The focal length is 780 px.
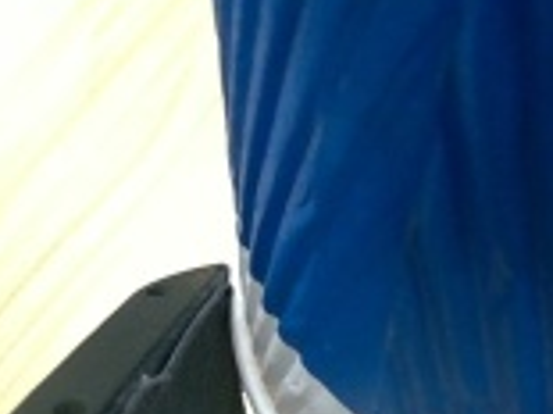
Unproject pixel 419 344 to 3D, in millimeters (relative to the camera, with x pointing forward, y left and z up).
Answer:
(64, -12, -12)

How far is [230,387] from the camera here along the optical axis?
0.098 meters

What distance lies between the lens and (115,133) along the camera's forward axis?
37.6cm

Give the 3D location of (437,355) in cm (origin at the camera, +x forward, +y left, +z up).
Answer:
(6.4, -1.4, -1.3)

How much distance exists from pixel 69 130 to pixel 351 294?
330 millimetres

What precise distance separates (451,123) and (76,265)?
0.315 meters

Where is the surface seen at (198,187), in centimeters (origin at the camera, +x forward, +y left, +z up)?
(36.1, 3.3, 0.8)

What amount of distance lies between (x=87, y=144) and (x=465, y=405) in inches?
12.89

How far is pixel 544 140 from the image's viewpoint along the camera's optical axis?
0.049m

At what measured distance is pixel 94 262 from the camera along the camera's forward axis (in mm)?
350

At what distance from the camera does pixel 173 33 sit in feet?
1.308

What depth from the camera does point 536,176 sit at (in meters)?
0.050

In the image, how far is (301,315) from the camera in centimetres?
7.2

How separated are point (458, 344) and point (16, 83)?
361mm

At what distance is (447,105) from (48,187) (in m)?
0.334

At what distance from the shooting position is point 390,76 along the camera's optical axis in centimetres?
5.1

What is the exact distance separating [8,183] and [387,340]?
1.076 feet

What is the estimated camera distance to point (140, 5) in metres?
0.407
